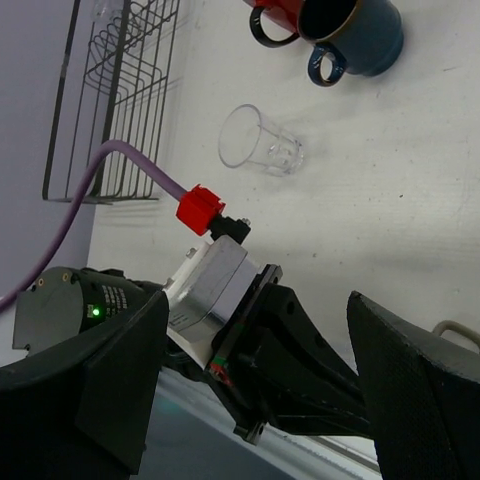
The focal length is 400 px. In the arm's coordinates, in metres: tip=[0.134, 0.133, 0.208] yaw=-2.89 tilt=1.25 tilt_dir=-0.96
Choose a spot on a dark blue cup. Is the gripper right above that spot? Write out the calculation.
Dark blue cup: at (358, 34)
Where the gripper would land: (458, 312)
Error right in the picture ≈ -0.025 m
Error up in the picture ≈ 0.211 m
Picture right, in the arm's axes = (cos(yaw), sin(yaw)) = (cos(-2.89), sin(-2.89)) = (-0.969, -0.249)
Picture up, in the arm's axes = (-sin(yaw), cos(yaw)) = (0.249, -0.969)
Move = error right × picture right + error up × picture up = -0.025 × (-0.969, -0.249) + 0.211 × (0.249, -0.969) = (0.077, -0.198) m
New position = tip + move = (0.134, 0.133) + (0.077, -0.198) = (0.211, -0.065) m
Distance to move = √(0.077² + (-0.198)²) = 0.212 m
Lined up (within 0.02 m)? 0.212 ≥ 0.02, so no
